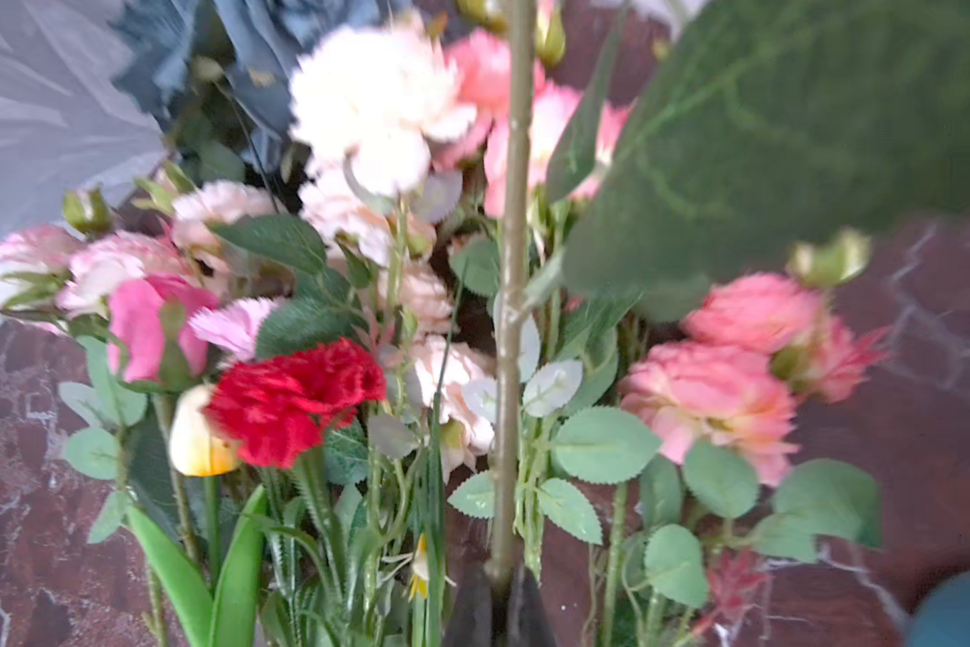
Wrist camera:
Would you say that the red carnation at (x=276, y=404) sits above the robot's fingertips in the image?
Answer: yes
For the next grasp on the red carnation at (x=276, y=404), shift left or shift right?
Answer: left
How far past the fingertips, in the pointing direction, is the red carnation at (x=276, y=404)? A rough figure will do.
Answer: about 8 centimetres
